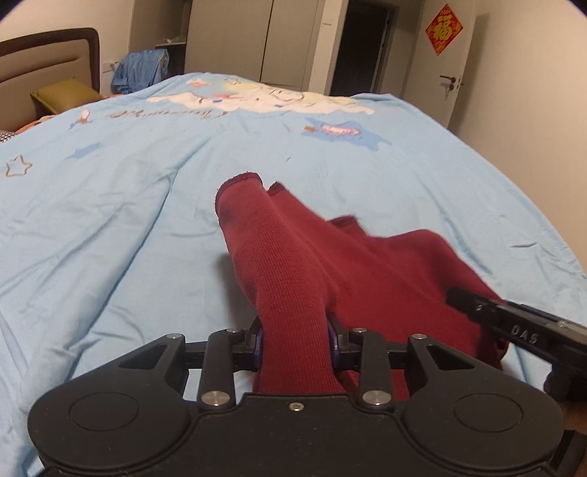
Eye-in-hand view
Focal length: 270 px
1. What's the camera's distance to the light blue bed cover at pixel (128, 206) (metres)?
0.289
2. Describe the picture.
A black gripper lifts a dark red cloth above a bed with a light blue patterned cover, in a room with pale walls and doors in the background.
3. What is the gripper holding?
The gripper is holding a piece of dark red fabric.
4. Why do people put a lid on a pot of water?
To make it boil faster.
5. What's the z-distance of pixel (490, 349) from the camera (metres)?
0.170
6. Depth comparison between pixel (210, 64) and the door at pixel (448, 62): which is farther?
pixel (210, 64)
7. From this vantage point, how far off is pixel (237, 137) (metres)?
0.565
